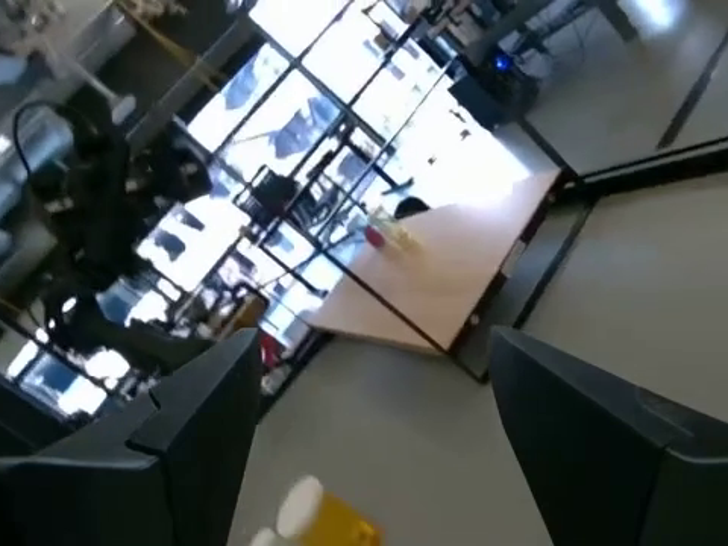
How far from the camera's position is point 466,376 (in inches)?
15.44

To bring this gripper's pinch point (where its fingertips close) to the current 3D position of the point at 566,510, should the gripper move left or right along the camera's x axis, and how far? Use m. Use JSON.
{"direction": "right", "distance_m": 0.025}

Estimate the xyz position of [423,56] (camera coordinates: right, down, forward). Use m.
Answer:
(0.350, -1.264, 2.974)

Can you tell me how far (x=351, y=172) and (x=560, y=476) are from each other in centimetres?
298.0

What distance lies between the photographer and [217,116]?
2.913 m

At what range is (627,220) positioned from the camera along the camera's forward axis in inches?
14.14

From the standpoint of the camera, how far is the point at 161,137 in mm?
526

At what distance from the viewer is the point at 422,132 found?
3.024 metres

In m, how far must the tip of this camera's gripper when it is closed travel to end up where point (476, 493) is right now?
0.233

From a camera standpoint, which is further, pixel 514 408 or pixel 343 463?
pixel 343 463

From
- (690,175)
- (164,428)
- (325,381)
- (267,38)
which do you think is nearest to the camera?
(164,428)

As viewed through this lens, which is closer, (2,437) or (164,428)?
(164,428)

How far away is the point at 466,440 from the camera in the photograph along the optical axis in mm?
343

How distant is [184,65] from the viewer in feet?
9.474

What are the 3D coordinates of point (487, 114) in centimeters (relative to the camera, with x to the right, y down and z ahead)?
(73.9, -94.8, 305.4)

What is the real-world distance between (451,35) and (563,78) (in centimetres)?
69.0

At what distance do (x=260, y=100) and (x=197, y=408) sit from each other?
10.147 ft

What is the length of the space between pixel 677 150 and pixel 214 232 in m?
2.662

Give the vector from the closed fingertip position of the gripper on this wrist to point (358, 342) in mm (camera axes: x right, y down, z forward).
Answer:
(-14, 61, 484)

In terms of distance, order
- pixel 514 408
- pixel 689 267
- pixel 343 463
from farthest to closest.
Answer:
pixel 343 463 → pixel 689 267 → pixel 514 408

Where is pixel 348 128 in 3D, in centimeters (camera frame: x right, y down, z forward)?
(-9.4, -85.0, 298.3)

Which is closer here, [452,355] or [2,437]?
[452,355]

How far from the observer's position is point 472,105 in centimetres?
303.5

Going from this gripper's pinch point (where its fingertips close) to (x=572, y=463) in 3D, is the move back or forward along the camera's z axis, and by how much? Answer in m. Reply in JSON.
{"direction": "back", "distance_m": 0.030}

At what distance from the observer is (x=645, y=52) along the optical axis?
7.156 ft

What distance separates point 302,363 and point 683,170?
49.4cm

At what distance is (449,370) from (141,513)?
0.378 meters
